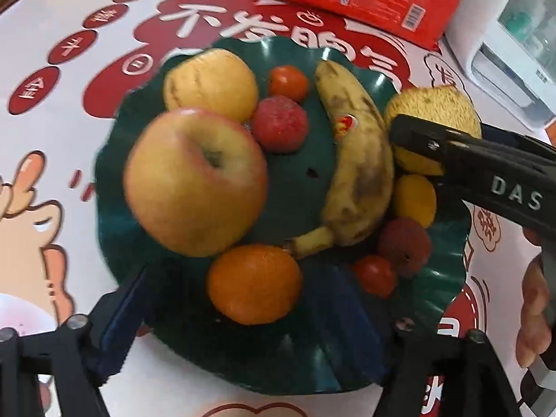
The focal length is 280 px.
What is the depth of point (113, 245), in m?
0.116
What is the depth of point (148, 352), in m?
0.119
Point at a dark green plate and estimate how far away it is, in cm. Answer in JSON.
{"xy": [283, 358], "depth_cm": 11.0}
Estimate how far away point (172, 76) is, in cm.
13.8
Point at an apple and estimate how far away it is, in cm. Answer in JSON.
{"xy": [195, 171], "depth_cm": 10.0}
